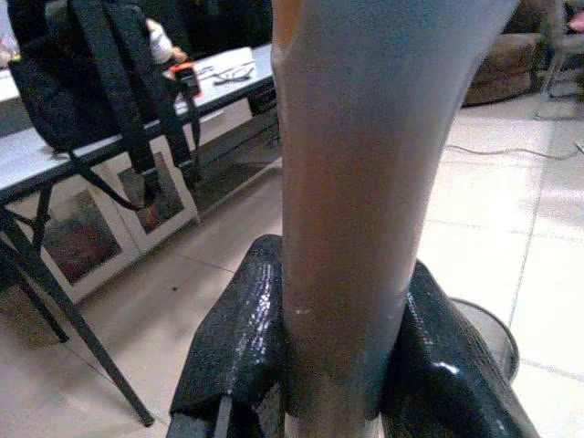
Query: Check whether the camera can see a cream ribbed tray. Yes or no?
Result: No.
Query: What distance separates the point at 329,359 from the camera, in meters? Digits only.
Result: 0.060
